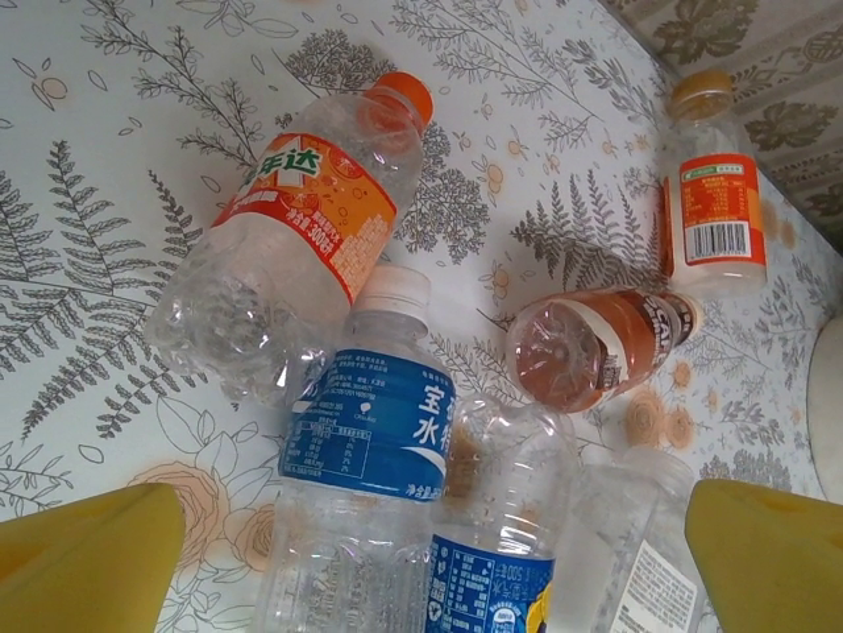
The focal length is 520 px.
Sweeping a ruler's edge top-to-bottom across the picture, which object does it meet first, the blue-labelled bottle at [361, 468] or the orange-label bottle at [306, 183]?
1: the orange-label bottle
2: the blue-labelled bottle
1
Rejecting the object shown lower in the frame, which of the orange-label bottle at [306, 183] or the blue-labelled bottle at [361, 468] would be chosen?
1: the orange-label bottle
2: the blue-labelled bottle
1
